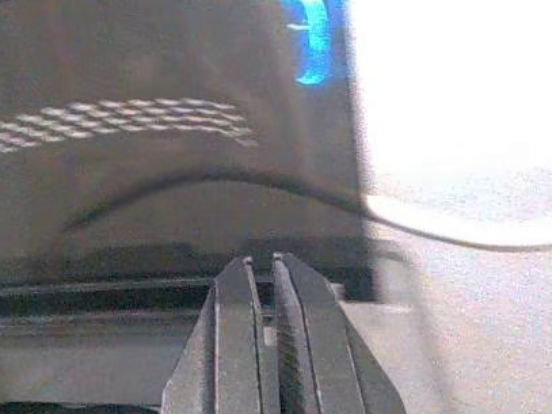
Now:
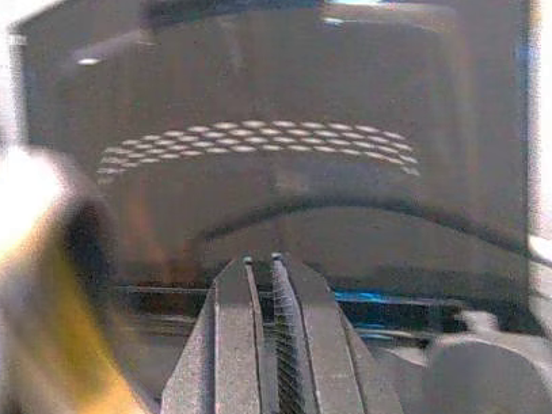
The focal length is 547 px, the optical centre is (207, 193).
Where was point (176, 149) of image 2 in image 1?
[14, 142]
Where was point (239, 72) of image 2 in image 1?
[63, 55]
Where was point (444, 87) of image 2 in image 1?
[265, 52]
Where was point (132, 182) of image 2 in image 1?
out of view
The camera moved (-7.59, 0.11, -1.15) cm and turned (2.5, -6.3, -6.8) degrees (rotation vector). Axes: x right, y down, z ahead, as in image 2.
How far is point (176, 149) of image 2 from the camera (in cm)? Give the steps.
In image 1: (14, 142)
Lens distortion: small
Corrected for the turn = (14, 142) rotated by (-2.5, 6.3, 6.8) degrees = (85, 149)
Shift in x = 85 - 176 = -91 px
Pixels from centre = 85 - 207 = -122 px
Depth = (focal length * move right - pixels from centre * move ahead) / shift = (547 * (-7.59) - (-122) * (-1.15)) / (-91) = (-4151.73 - 140.3) / (-91) = -4292.03 / (-91) = 47.2 cm
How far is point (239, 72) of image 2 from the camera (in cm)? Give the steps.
In image 1: (63, 55)
Lens distortion: small
Corrected for the turn = (63, 55) rotated by (-2.5, 6.3, 6.8) degrees = (142, 71)
Shift in x = 142 - 239 = -97 px
Pixels from centre = 142 - 207 = -65 px
Depth = (focal length * move right - pixels from centre * move ahead) / shift = (547 * (-7.59) - (-65) * (-1.15)) / (-97) = (-4151.73 - 74.75) / (-97) = -4226.48 / (-97) = 43.6 cm
